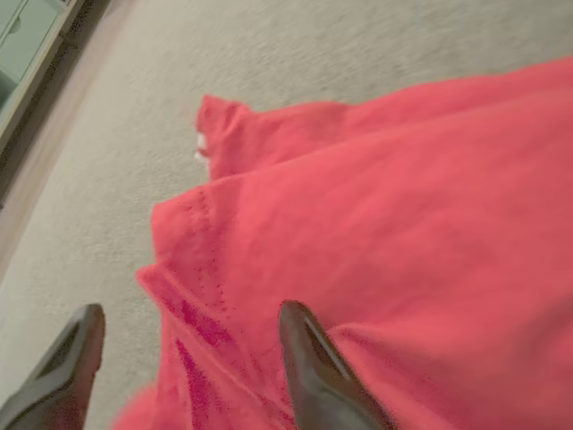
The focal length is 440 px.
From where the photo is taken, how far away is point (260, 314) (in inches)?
4.75

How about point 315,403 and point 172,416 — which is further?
point 172,416

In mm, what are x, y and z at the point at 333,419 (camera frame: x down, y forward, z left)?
(35, 78, -8)

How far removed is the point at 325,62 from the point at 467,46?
0.06 meters

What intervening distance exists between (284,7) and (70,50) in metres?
2.46

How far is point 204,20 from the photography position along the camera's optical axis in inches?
11.92

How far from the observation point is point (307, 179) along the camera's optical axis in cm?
12.4

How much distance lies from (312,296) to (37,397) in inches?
2.76

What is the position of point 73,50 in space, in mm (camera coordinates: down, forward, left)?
(-880, 2210, 1109)

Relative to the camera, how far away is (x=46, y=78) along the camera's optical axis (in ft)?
7.23

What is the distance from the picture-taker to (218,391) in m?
0.12

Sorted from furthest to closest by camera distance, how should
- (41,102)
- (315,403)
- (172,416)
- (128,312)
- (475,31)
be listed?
1. (41,102)
2. (128,312)
3. (475,31)
4. (172,416)
5. (315,403)

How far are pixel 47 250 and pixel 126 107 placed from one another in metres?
0.12

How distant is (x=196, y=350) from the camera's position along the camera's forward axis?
0.392 ft

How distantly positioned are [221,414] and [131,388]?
0.08 metres

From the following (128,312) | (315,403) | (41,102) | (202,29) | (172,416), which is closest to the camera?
(315,403)

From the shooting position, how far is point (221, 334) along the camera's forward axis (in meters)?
0.12

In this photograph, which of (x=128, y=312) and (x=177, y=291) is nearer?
(x=177, y=291)

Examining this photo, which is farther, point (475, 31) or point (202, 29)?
point (202, 29)

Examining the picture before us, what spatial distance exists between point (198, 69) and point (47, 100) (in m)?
2.19

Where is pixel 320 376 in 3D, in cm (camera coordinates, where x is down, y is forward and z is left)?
(3.0, 8.5, -0.6)

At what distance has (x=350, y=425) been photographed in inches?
2.99

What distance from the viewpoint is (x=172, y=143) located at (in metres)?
0.24
